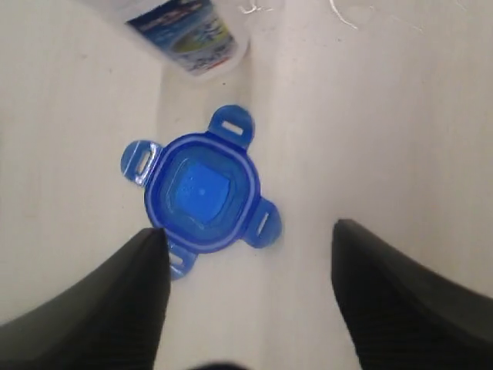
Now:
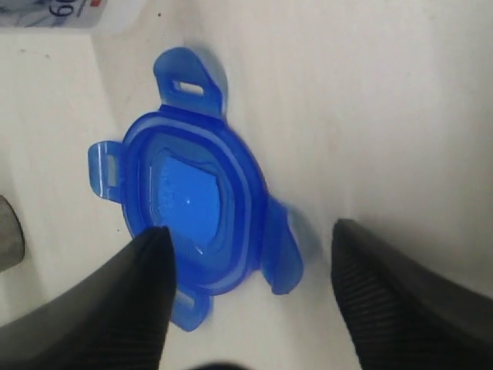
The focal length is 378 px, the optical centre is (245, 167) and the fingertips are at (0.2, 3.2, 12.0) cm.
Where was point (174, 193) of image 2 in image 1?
[192, 186]
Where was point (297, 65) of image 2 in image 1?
[298, 135]
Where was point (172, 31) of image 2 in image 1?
[231, 95]
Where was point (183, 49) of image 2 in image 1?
[240, 107]
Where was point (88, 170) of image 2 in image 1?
[122, 157]
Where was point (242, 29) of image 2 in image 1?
[274, 109]
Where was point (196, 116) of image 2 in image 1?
[230, 143]
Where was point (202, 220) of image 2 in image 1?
[209, 205]
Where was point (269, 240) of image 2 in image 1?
[256, 220]
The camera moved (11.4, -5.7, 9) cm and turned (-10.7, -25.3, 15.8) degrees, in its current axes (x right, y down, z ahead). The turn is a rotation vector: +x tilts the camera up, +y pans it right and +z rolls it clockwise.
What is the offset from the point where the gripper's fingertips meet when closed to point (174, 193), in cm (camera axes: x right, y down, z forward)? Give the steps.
In image 1: (192, 186)
Lens distortion: small
Without the rotation = (192, 186) rotated by (10.7, 25.3, -15.8) degrees = (359, 105)
Parallax in x = 359 − 174 = 185 px
Pixels from centre = 359 − 245 = 114 px
Depth = (focal length × move right − pixels from centre × move ahead) ÷ parallax = (378 × 11.4 − 114 × 9) ÷ 185 = (4309.2 − 1026) ÷ 185 = 3283.2 ÷ 185 = 17.7 cm
Right of the camera = (x − centre x) × depth ÷ focal length = (174 − 245) × 17.7 ÷ 378 = -3.3 cm
Down from the camera = (y − centre y) × depth ÷ focal length = (193 − 167) × 17.7 ÷ 378 = 1.2 cm
Offset = (right, down, depth) − fingertips = (-3.3, 1.2, 17.7) − (0.2, 3.2, 12.0) = (-3.5, -2.0, 5.7) cm
Would closing now pinch that exact spot? no
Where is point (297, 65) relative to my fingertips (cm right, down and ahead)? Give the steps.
In image 1: (298, 135)
Lens distortion: small
Without the rotation = (298, 135) rotated by (10.7, 25.3, -15.8) degrees = (472, 6)
Parallax in x = 472 − 297 = 175 px
Pixels from centre = 472 − 245 = 227 px
Depth = (focal length × move right − pixels from centre × move ahead) ÷ parallax = (378 × 11.4 − 227 × 9) ÷ 175 = (4309.2 − 2043) ÷ 175 = 2266.2 ÷ 175 = 12.9 cm
Right of the camera = (x − centre x) × depth ÷ focal length = (297 − 245) × 12.9 ÷ 378 = 1.8 cm
Down from the camera = (y − centre y) × depth ÷ focal length = (65 − 167) × 12.9 ÷ 378 = -3.5 cm
Offset = (right, down, depth) − fingertips = (1.8, -3.5, 12.9) − (0.2, 3.2, 12.0) = (1.6, -6.7, 0.9) cm
Would closing now pinch that exact spot? no
